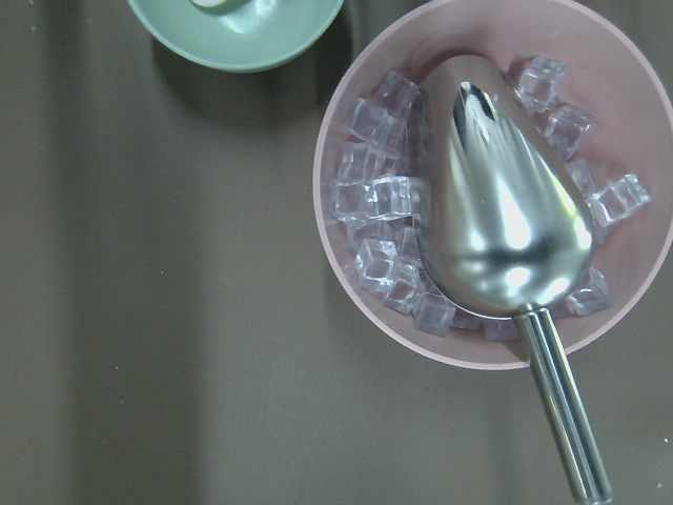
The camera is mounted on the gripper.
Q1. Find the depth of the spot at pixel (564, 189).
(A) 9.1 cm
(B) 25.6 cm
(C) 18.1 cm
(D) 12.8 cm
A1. (B) 25.6 cm

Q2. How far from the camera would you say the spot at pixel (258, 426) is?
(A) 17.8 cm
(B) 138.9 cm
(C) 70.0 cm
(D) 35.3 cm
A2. (D) 35.3 cm

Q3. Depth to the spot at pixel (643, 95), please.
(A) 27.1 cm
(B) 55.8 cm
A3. (A) 27.1 cm

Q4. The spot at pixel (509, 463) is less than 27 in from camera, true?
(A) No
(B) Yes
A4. (B) Yes

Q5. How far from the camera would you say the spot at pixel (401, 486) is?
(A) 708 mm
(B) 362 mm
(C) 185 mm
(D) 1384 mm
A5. (B) 362 mm

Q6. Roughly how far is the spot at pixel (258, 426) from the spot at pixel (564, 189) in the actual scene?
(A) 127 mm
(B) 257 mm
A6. (B) 257 mm

